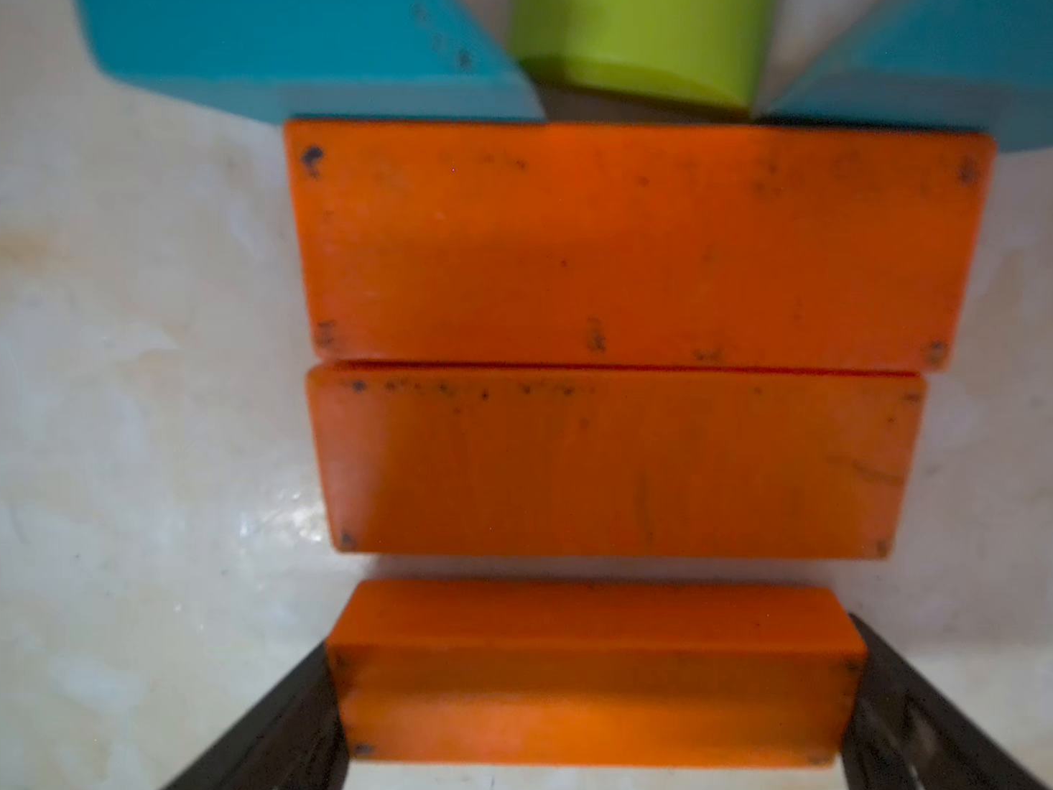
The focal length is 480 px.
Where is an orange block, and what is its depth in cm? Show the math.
Pixel: (534, 674)
Endpoints: (333, 669), (858, 679)
Size in the image = √((858 - 333)² + (679 - 669)²) = 525 px
Physical size ≈ 8.6 cm
Depth = focal length × physical size / size in the image = 480 × 8.6 / 525 = 7.9 cm
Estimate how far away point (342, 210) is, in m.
0.06
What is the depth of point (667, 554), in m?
0.08
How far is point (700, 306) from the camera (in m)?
0.07
